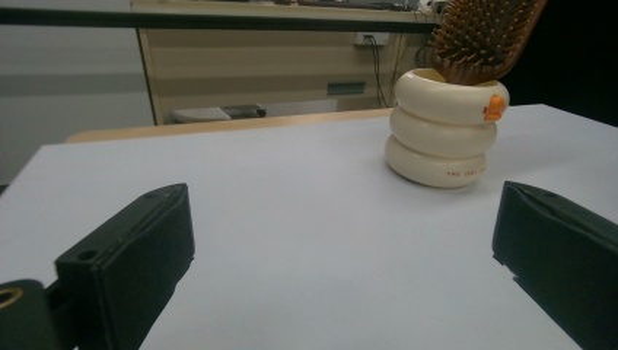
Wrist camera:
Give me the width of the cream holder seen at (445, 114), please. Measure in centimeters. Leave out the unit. 9.8
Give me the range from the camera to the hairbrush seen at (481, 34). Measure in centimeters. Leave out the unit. 28.6
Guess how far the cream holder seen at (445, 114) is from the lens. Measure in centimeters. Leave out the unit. 27.3
